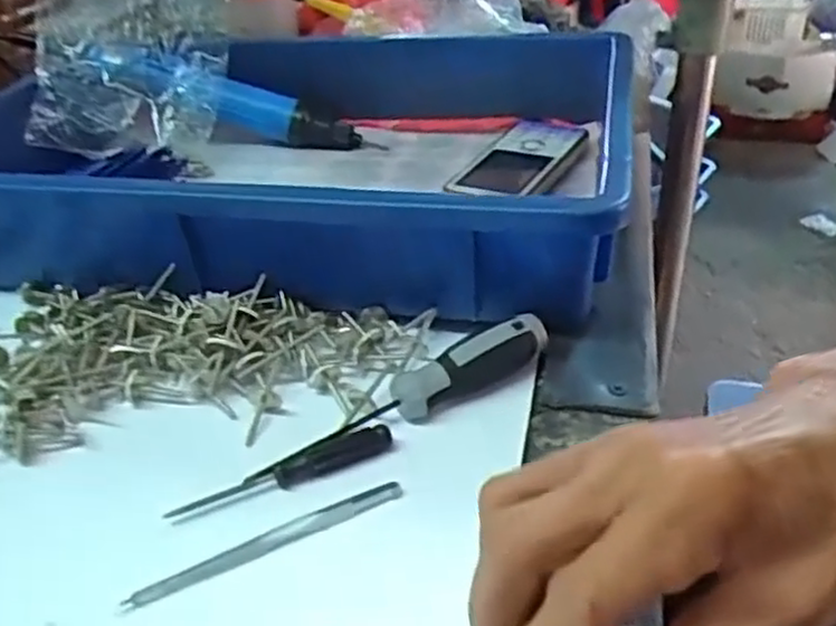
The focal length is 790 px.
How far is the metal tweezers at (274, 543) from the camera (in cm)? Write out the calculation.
Edges: (121, 604), (400, 485)
Real span across the view ≈ 11.3 cm
Span in pixels = √((400 - 121)² + (604 - 485)²) = 303 px
Depth = focal length · real span / span in pixels = 790 · 11.3 / 303 = 29.5 cm
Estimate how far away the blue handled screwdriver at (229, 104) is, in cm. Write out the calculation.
Edges: (90, 48), (362, 147)
Real span across the view ≈ 21.8 cm
Span in pixels = √((362 - 90)² + (147 - 48)²) = 289 px
Depth = focal length · real span / span in pixels = 790 · 21.8 / 289 = 59.6 cm
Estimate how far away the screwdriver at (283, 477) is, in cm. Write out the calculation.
Edges: (164, 517), (391, 432)
Real span across the view ≈ 9.9 cm
Span in pixels = √((391 - 164)² + (517 - 432)²) = 242 px
Depth = focal length · real span / span in pixels = 790 · 9.9 / 242 = 32.3 cm
